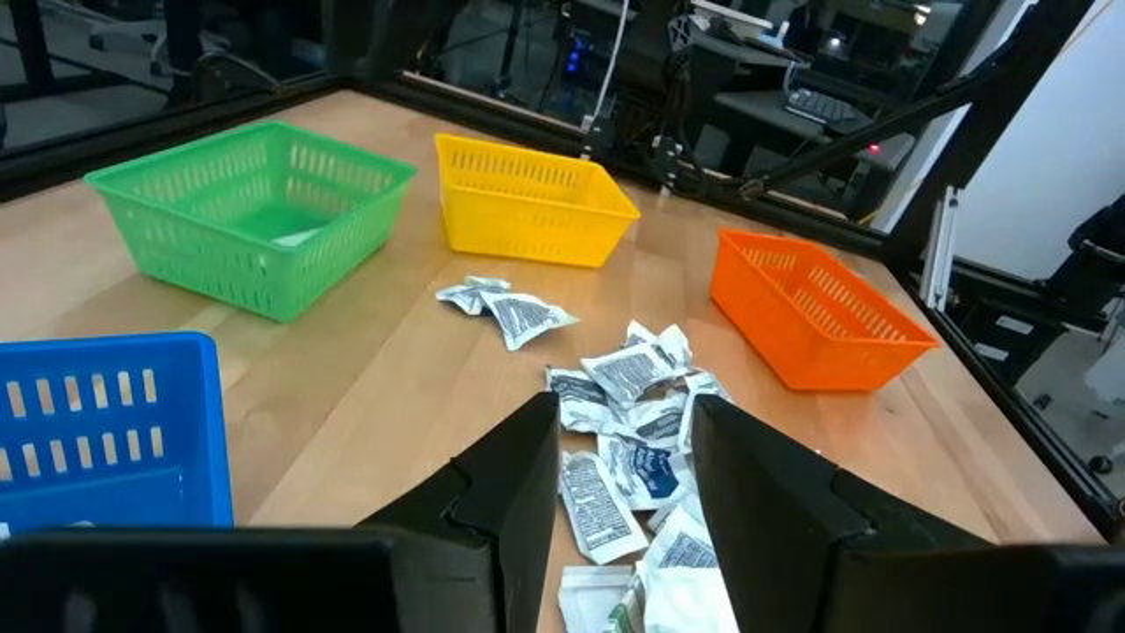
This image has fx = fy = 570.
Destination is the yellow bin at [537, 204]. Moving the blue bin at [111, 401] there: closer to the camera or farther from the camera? farther
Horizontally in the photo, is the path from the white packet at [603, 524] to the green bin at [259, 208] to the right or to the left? left
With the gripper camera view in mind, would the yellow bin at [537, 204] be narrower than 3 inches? no
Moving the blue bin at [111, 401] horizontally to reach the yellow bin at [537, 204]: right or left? right
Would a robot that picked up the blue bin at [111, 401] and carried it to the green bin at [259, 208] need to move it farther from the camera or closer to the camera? farther
